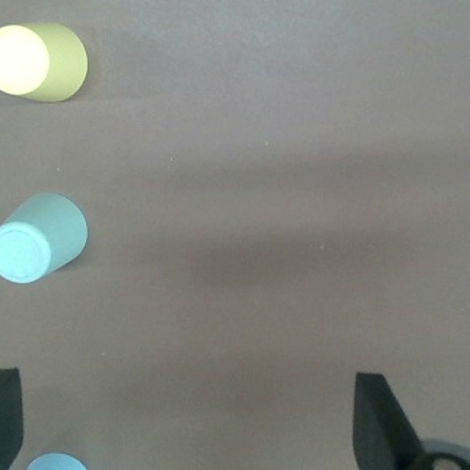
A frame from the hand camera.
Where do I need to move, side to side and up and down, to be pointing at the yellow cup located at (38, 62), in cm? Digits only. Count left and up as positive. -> 14.5, 12.1
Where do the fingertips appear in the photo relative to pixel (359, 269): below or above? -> below
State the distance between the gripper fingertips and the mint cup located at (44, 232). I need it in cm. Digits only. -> 36.3
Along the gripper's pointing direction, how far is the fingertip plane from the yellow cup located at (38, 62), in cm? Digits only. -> 31.8
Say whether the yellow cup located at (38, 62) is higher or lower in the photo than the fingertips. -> higher
